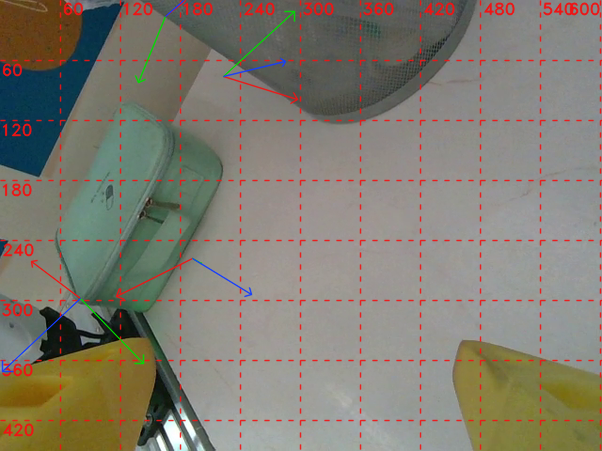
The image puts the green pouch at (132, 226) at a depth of 43.2 cm.
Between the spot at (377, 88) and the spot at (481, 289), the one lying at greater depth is the spot at (377, 88).
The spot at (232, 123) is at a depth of 51.2 cm.
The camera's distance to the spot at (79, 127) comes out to 60.4 cm.
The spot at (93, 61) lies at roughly 57.7 cm from the camera.
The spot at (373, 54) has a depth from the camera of 28.9 cm.
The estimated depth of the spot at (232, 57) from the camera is 29.1 cm.
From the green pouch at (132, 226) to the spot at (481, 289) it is 37.1 cm.
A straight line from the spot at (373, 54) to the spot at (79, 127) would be 52.6 cm long.
